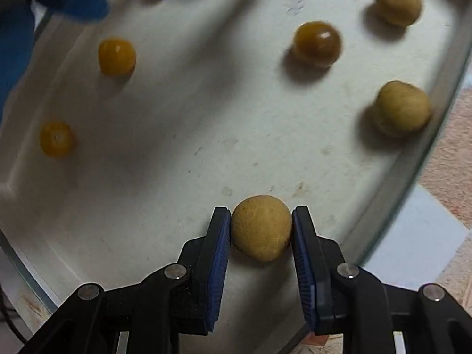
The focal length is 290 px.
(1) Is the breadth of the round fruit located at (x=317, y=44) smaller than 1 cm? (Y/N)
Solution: N.
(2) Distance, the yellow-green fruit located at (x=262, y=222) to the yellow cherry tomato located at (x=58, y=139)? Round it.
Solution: Approx. 12 cm.
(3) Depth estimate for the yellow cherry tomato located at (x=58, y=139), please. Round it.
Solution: Approx. 13 cm.
